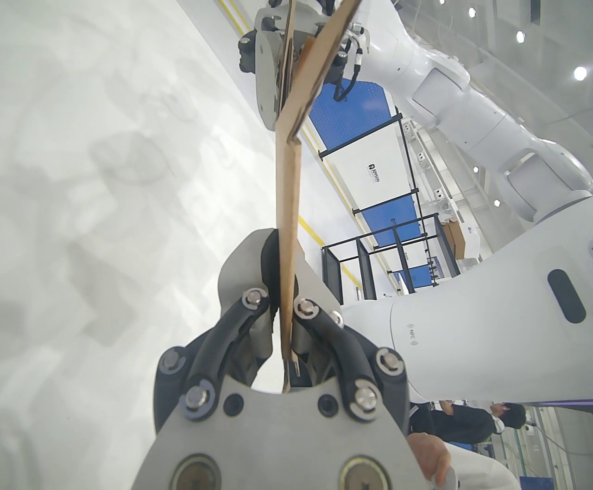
Kindly provide the distance between the point at column 197, row 132 and the point at column 446, row 198. (Unit: inches)
211.8 inches

how far apart the point at column 54, row 188 and the point at column 436, row 19
(Unit: inches)
293.5 inches

I need the actual distance from the point at column 417, row 271 to the point at column 211, row 221, not the on-screen one. (Unit: inches)
174.0 inches

What is the distance between the camera and the point at column 54, row 188 (inches)?
6.7 inches

